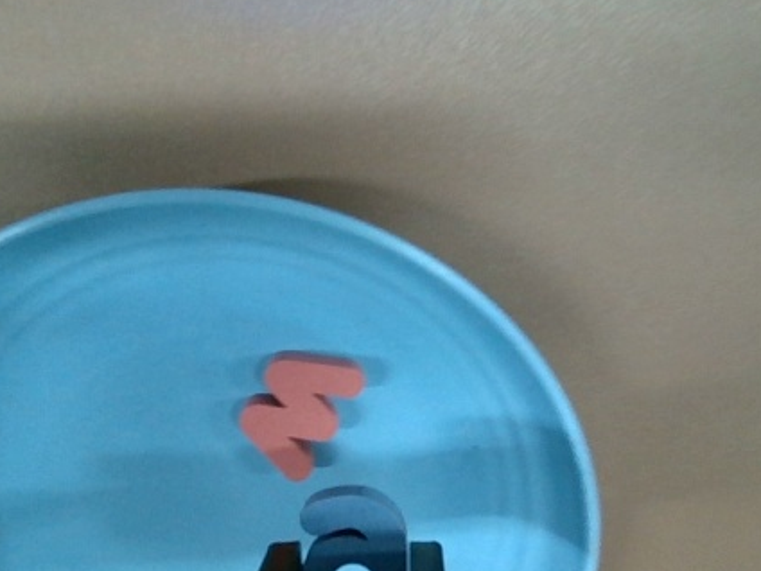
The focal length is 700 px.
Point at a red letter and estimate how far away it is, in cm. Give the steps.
Pixel: (300, 412)
Edges: (266, 457), (327, 355)
Size in pixels = √((327 - 266)² + (457 - 355)²) = 119 px
Actual size ≈ 3.1 cm
Distance = focal length × actual size / size in pixels = 700 × 3.1 / 119 = 18.2 cm
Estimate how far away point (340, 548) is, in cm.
14.6
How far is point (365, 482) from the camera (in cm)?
19.1
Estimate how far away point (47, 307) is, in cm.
16.9
